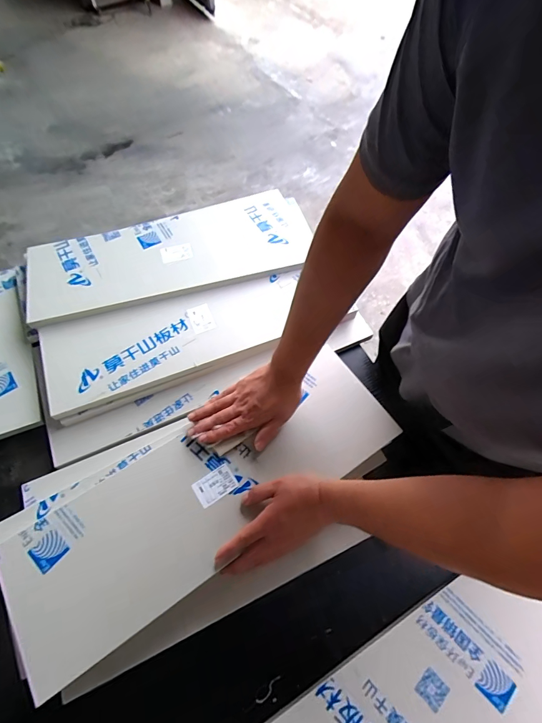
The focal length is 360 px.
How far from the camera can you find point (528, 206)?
0.217m

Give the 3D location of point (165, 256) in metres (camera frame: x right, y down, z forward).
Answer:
(-0.213, -0.213, 0.726)

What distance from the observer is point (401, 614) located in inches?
20.09

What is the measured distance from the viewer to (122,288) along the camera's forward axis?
693 millimetres

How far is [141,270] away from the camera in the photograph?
2.311 ft

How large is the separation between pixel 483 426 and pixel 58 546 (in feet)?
1.805

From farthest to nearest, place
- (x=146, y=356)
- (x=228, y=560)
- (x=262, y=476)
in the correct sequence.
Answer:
1. (x=146, y=356)
2. (x=262, y=476)
3. (x=228, y=560)

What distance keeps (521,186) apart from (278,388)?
1.230 ft

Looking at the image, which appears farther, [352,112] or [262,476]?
[352,112]

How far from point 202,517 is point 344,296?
364mm

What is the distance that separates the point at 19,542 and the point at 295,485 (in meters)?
0.380

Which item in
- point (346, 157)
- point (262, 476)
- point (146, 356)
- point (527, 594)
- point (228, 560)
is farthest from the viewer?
point (346, 157)

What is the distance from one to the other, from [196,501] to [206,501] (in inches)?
0.61

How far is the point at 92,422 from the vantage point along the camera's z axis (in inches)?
24.43

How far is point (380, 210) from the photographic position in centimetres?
41.0

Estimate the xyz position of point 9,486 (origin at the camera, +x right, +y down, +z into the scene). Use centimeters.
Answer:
(-42.1, 20.1, 57.8)

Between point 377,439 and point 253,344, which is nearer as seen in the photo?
point 377,439

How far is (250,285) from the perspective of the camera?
723 mm

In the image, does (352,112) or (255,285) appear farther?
(352,112)

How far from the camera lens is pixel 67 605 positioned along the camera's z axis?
452 mm

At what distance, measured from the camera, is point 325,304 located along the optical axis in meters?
0.480

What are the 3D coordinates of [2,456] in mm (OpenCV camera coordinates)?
(-457, 162, 612)

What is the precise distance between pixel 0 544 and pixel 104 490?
0.140m
